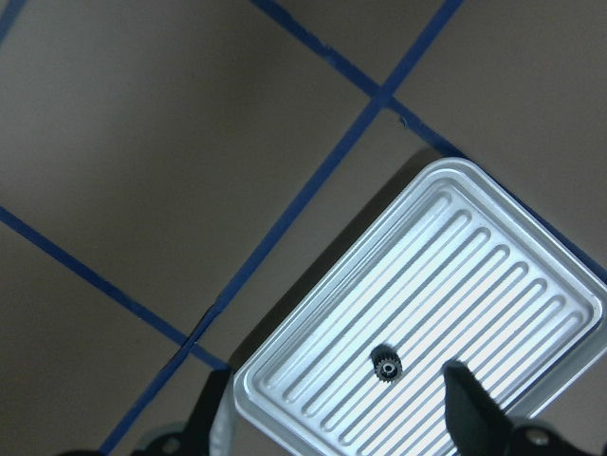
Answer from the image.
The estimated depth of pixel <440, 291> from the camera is 33cm.
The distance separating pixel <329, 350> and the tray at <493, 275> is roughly 14cm.
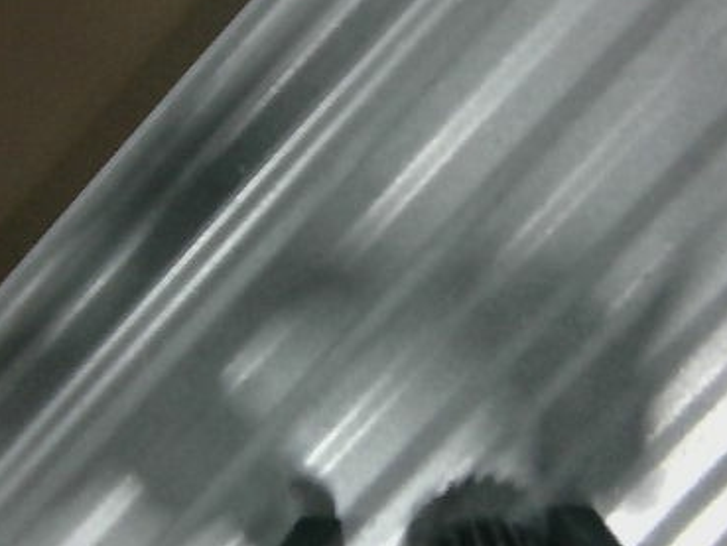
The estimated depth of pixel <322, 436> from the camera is 15cm.
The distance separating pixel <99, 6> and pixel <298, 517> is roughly 8cm.
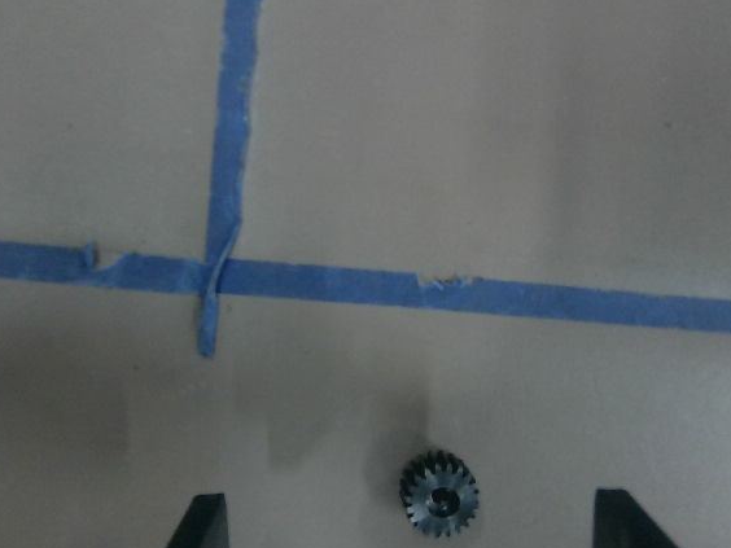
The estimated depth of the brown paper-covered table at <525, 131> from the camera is 16cm.
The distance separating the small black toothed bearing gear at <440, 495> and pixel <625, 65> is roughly 13cm.
